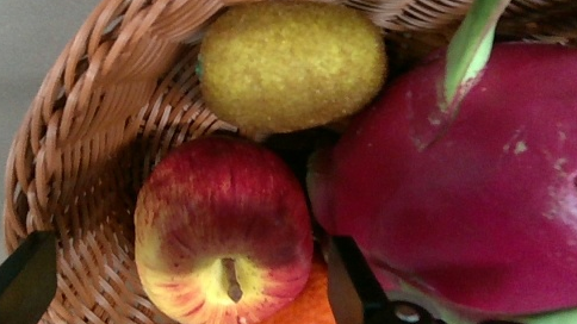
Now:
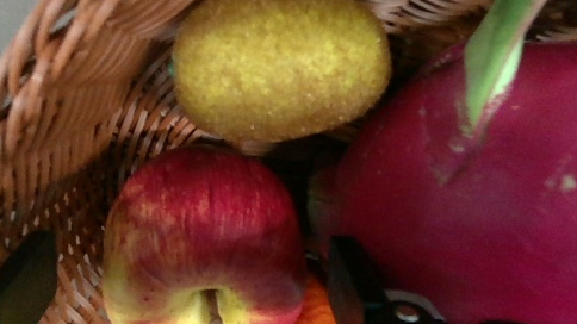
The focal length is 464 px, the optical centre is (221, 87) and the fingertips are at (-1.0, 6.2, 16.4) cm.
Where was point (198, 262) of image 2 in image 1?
[221, 233]
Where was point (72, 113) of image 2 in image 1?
[110, 106]
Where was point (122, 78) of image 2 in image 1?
[151, 76]
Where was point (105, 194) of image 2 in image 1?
[131, 180]
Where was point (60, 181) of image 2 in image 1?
[96, 166]
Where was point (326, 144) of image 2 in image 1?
[326, 134]
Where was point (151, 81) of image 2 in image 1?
[176, 79]
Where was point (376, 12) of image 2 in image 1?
[374, 20]
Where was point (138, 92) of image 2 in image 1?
[164, 88]
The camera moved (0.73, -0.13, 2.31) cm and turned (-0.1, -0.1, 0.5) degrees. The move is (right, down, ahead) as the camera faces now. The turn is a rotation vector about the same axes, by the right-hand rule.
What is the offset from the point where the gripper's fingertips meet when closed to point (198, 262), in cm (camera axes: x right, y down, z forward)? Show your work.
In image 1: (221, 233)
Lens distortion: small
Corrected for the turn = (221, 233) rotated by (0.1, 0.1, -0.5) degrees = (223, 232)
Disparity in y = 232 - 262 = -30 px
Pixels from centre = 232 - 87 = 145 px
Depth = (focal length * move down - pixels from centre * move ahead) / disparity = (464 * (-0.13) - 145 * 2.31) / (-30) = (-60.32 - 334.95) / (-30) = -395.27 / (-30) = 13.2 cm
Right of the camera = (x - centre x) * depth / focal length = (198 - 221) * 13.2 / 464 = -0.7 cm
Down from the camera = (y - centre y) * depth / focal length = (262 - 87) * 13.2 / 464 = 5.0 cm
From the fingertips = (right, down, depth) - fingertips = (-0.7, 5.0, 13.2) - (-1.0, 6.2, 16.4) = (0.3, -1.2, -3.2) cm
Is that point where the fingertips would close? maybe
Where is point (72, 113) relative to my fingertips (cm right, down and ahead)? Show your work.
In image 1: (110, 106)
Lens distortion: small
Corrected for the turn = (110, 106) rotated by (0.1, 0.1, -0.5) degrees = (111, 106)
Disparity in x = 111 - 72 = 39 px
Pixels from centre = 111 - 221 = -110 px
Depth = (focal length * move right - pixels from centre * move ahead) / disparity = (464 * 0.73 - (-110) * 2.31) / 39 = (338.72 - (-254.1)) / 39 = 592.82 / 39 = 15.2 cm
Right of the camera = (x - centre x) * depth / focal length = (72 - 221) * 15.2 / 464 = -4.9 cm
Down from the camera = (y - centre y) * depth / focal length = (113 - 87) * 15.2 / 464 = 0.9 cm
From the fingertips = (right, down, depth) - fingertips = (-4.9, 0.9, 15.2) - (-1.0, 6.2, 16.4) = (-3.9, -5.3, -1.2) cm
Is that point where the fingertips would close? no
